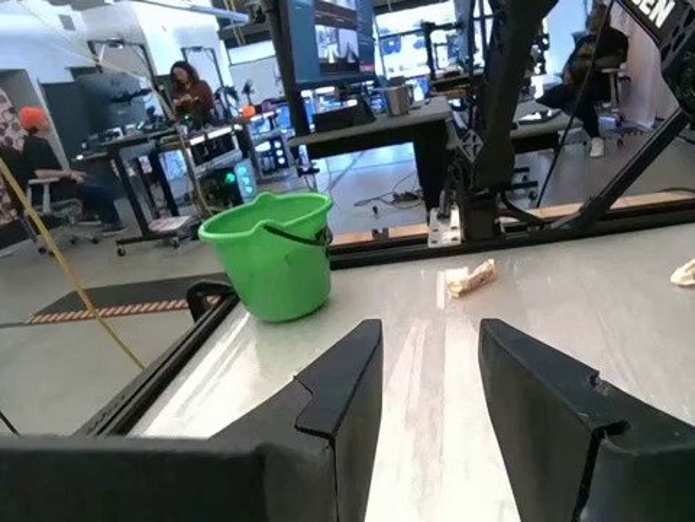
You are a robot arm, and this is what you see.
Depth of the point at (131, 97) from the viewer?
411.8 cm.
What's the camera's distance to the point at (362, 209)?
360.0 cm.
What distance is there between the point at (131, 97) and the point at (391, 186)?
230.8 cm.
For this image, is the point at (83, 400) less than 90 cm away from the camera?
No.
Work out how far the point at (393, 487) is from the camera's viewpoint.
32.8 cm.
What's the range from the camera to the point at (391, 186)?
399.5 cm.
